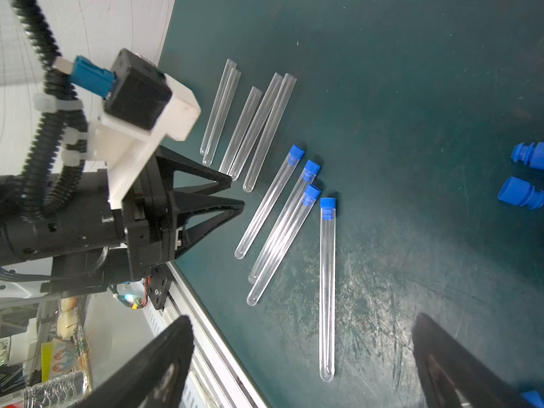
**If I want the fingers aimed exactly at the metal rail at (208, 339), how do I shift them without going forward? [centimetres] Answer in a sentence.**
Aiming the tool tip at the metal rail at (208, 339) without moving forward requires 13 centimeters to the left and 23 centimeters down.

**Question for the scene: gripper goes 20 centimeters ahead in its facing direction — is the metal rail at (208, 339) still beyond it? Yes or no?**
no

